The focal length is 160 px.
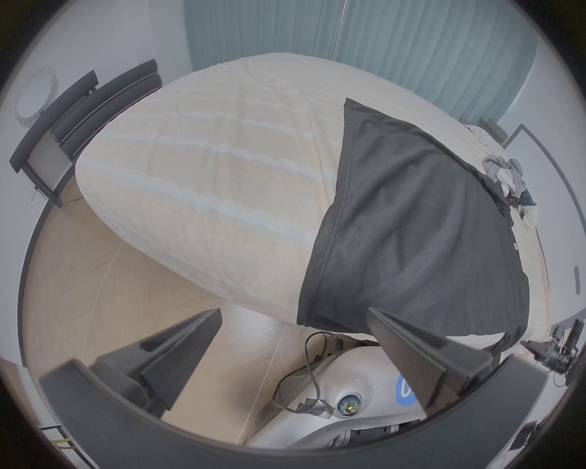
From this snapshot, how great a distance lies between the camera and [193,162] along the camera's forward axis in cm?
16.0

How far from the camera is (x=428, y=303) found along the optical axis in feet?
0.381

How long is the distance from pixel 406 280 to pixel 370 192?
96 millimetres

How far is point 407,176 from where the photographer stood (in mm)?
184

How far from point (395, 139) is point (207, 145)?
0.306m

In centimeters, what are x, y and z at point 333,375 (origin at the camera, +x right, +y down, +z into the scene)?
(7.9, 27.0, 23.6)

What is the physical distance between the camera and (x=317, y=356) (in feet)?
1.391

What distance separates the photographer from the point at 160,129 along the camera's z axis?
7.20 inches

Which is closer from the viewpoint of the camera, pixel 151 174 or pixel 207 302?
pixel 151 174

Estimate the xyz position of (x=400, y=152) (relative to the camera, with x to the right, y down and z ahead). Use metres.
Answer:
(0.176, -0.133, 0.209)

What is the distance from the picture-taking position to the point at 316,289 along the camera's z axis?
4.89 inches

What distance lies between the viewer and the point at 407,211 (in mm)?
155

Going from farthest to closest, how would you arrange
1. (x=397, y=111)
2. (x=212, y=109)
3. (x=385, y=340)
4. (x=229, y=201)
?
(x=397, y=111), (x=212, y=109), (x=229, y=201), (x=385, y=340)

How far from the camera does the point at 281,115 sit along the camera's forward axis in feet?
0.709

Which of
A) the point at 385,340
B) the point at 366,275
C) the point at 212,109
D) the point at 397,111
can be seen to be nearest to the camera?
the point at 385,340

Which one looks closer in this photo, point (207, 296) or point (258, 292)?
point (258, 292)

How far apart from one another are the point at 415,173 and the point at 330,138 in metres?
0.138

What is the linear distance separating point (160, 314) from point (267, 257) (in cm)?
59.7

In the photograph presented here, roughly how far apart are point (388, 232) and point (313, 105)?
0.910 feet

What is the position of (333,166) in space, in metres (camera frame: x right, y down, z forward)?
(0.048, -0.080, 0.175)

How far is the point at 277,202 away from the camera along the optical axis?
15.0cm

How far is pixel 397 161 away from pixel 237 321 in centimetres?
56.8

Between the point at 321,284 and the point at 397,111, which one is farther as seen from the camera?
the point at 397,111
